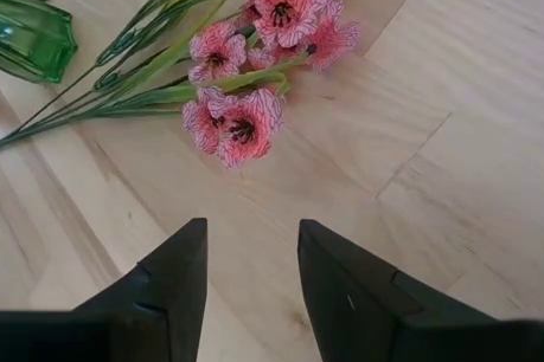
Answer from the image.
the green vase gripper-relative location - 16 cm left, then 5 cm up, then 19 cm forward
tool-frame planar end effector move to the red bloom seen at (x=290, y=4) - 2 cm right, then 6 cm up
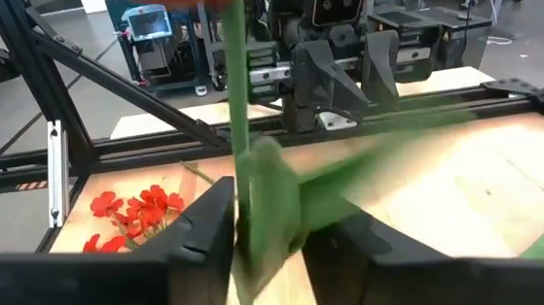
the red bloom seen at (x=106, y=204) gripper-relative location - 17 cm left, then 15 cm down, then 22 cm forward
